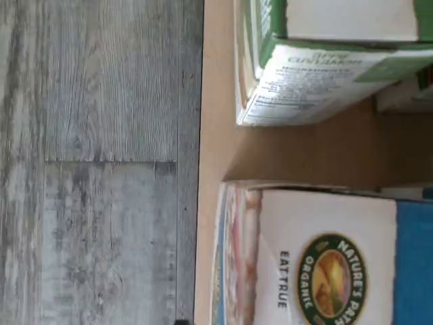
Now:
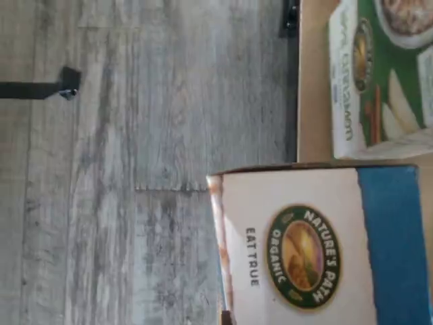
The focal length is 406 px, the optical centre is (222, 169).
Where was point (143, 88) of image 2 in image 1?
[53, 50]
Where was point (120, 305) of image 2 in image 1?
[29, 281]
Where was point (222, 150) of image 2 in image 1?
[139, 118]
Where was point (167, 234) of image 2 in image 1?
[78, 208]
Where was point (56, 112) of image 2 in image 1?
out of view
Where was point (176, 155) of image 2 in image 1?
[89, 123]
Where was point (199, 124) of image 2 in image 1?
[114, 89]
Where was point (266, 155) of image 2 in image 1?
[187, 123]
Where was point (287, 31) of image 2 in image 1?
out of view
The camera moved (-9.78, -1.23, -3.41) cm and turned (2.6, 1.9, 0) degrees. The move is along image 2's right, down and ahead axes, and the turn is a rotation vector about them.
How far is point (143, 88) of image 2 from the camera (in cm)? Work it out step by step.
In image 1: (53, 50)
Lens distortion: small
Without the rotation = (53, 50) rotated by (-2.6, -1.9, 0) degrees = (39, 68)
Parallax in x = 39 - 143 = -104 px
Pixels from centre = 39 - 222 = -183 px
Depth = (focal length * move right - pixels from centre * move ahead) / parallax = (406 * (-9.78) - (-183) * (-3.41)) / (-104) = (-3970.68 - 624.03) / (-104) = -4594.71 / (-104) = 44.2 cm
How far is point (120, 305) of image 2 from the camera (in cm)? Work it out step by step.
In image 1: (29, 281)
Lens distortion: small
Without the rotation = (29, 281) rotated by (-2.6, -1.9, 0) degrees = (9, 303)
Parallax in x = 9 - 120 = -111 px
Pixels from centre = 9 - 222 = -213 px
Depth = (focal length * move right - pixels from centre * move ahead) / parallax = (406 * (-9.78) - (-213) * (-3.41)) / (-111) = (-3970.68 - 726.33) / (-111) = -4697.01 / (-111) = 42.3 cm
